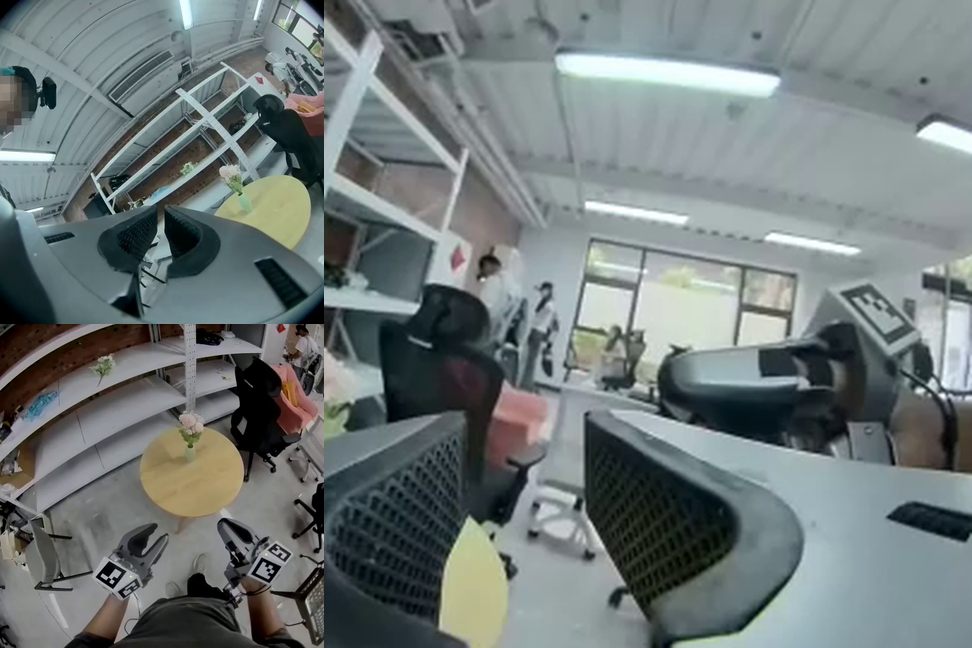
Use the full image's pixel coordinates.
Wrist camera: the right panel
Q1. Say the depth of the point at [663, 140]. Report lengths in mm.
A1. 3057 millimetres

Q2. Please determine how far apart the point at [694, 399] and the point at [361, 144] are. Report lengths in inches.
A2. 87.0 inches

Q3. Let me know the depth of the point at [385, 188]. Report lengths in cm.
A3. 180.0 centimetres

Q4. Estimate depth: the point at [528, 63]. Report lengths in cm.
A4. 178.0 centimetres

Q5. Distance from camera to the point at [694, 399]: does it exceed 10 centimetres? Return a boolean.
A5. True

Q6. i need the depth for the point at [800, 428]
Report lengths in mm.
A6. 266 millimetres

